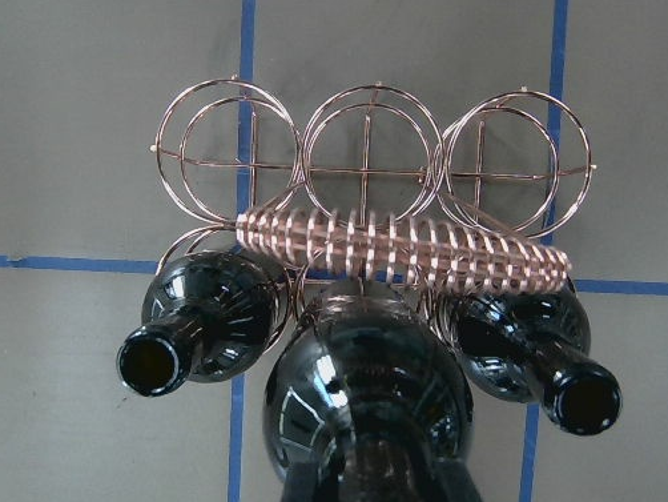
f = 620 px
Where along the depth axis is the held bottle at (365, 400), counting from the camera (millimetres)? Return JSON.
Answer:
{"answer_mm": 175}
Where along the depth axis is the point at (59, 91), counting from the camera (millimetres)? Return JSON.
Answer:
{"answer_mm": 484}
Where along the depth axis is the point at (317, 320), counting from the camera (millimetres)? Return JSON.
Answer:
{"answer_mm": 221}
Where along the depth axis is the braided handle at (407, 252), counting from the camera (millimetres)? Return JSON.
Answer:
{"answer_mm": 160}
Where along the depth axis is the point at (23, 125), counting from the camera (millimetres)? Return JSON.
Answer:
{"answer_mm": 487}
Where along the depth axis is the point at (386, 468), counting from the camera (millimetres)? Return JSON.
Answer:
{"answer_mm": 139}
